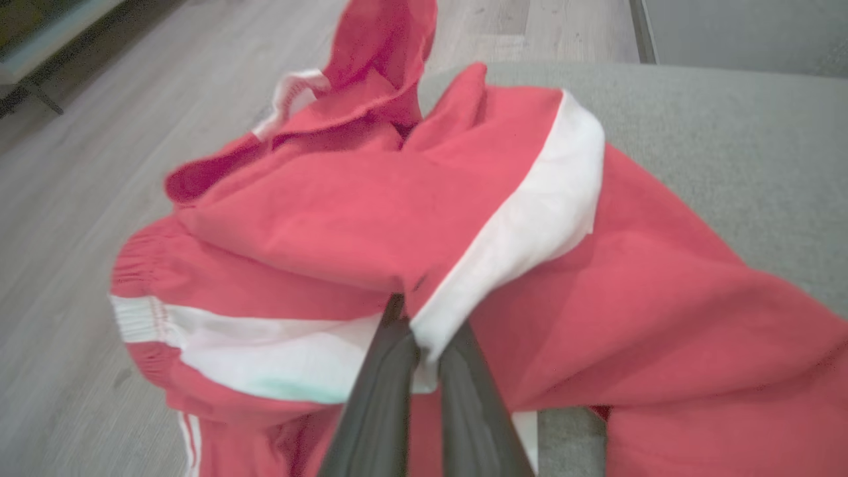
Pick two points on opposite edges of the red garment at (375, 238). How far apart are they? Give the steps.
Real size ≈ 23.3 cm
Edges: (130, 238), (719, 238)
Apparent size = 719 − 130 = 589 px
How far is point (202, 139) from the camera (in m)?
0.852
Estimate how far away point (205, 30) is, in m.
1.200
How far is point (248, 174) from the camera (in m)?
0.128
